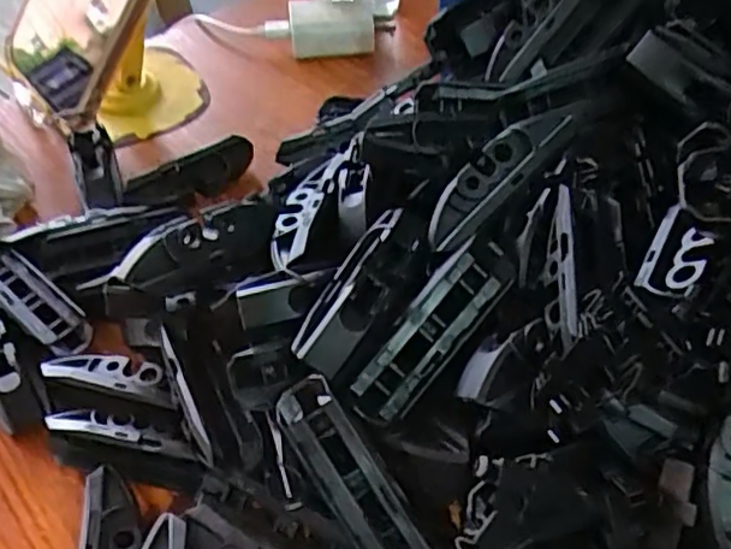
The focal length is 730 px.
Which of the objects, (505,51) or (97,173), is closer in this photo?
(505,51)

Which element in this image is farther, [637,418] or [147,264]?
[147,264]

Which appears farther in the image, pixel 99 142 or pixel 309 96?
pixel 309 96

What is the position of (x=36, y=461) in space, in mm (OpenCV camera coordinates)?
(-130, 74, 287)

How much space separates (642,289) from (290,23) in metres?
0.32

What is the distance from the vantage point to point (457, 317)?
246mm

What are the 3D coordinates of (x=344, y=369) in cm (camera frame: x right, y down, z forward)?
(-0.7, 3.0, 22.9)

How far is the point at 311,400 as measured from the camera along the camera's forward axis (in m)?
0.24

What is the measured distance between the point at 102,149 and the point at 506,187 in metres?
0.23

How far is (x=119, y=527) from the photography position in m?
0.25

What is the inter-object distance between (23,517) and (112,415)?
0.05 meters

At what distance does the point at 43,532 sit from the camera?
27.2 cm

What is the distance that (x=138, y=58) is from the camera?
0.41 m

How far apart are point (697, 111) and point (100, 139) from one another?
11.72 inches

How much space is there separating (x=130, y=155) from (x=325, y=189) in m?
0.18

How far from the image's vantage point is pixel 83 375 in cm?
29.2

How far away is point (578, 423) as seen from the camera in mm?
203

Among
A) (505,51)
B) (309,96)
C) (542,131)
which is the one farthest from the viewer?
(309,96)

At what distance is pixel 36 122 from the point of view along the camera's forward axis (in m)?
0.42

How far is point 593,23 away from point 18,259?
277 mm

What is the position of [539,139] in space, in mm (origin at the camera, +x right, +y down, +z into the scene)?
(63, -49, 264)

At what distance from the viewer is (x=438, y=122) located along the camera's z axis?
0.29m

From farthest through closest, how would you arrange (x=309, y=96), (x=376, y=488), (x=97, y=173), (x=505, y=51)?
(x=309, y=96) → (x=97, y=173) → (x=505, y=51) → (x=376, y=488)
